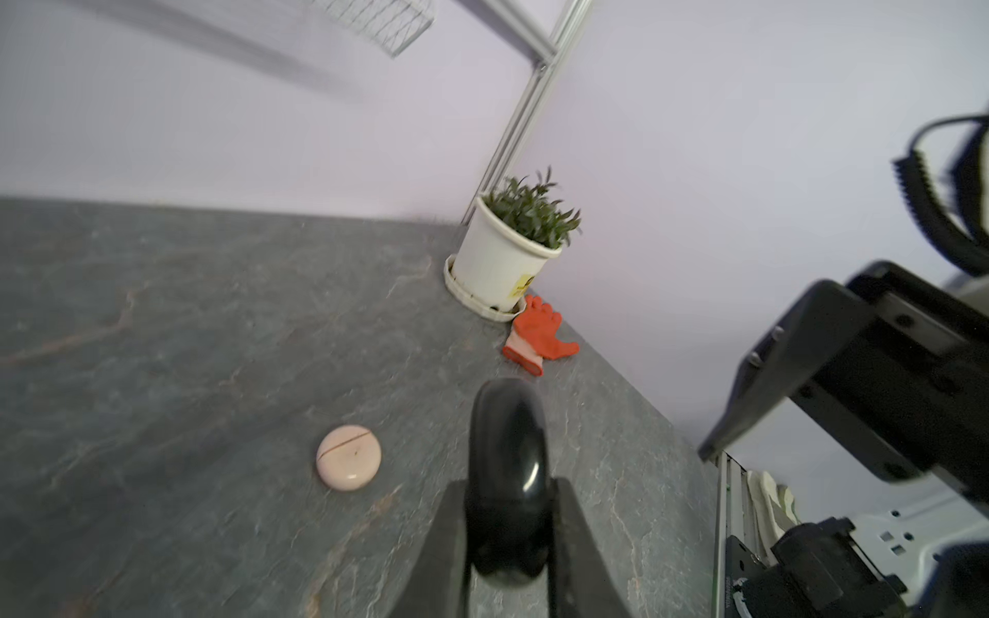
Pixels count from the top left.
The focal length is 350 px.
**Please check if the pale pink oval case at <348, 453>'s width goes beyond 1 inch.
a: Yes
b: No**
a

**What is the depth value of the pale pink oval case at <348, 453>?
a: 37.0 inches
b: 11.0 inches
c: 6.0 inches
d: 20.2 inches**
b

